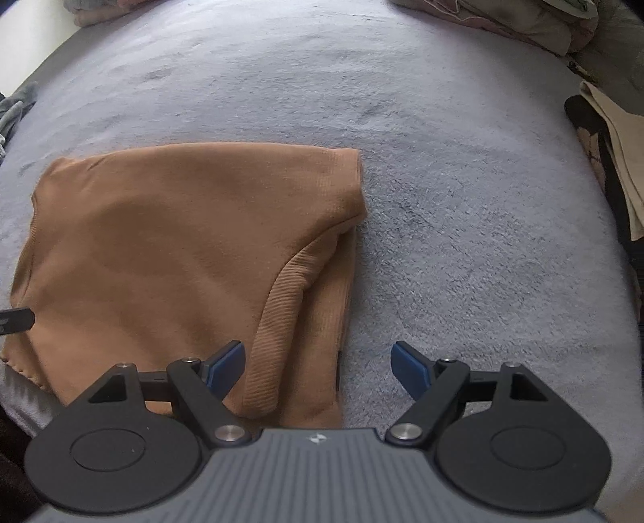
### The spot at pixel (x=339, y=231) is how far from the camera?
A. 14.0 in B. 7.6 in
B

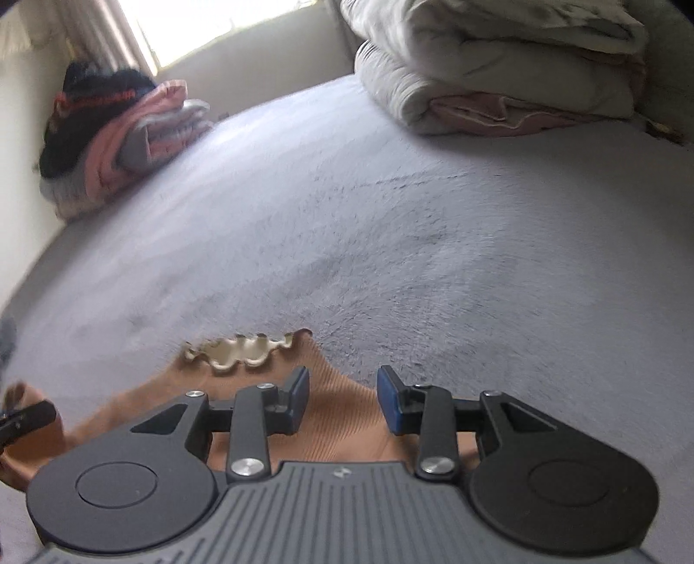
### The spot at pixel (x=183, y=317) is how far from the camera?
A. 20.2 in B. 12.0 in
B

